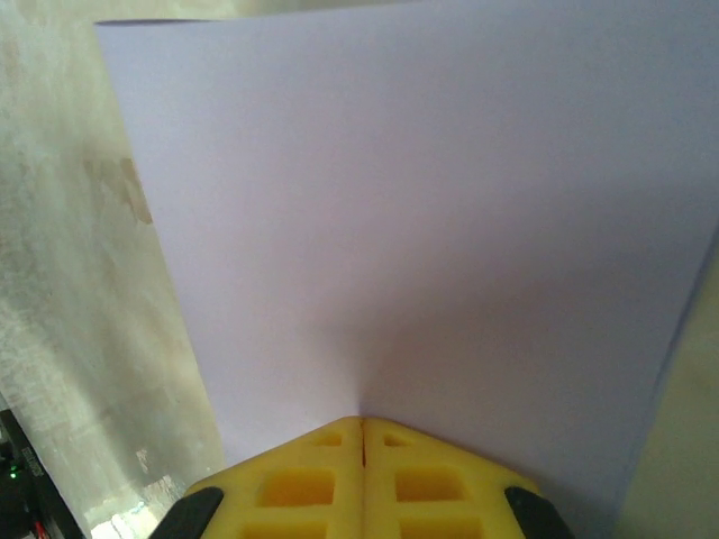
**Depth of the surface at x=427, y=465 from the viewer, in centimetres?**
7.1cm

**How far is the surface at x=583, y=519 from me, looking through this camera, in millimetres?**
67mm

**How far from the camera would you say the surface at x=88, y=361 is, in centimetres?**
22.5cm

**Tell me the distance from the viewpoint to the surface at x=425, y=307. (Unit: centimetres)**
7.7cm

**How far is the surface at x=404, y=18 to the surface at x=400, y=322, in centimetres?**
4.9cm

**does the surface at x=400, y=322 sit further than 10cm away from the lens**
no

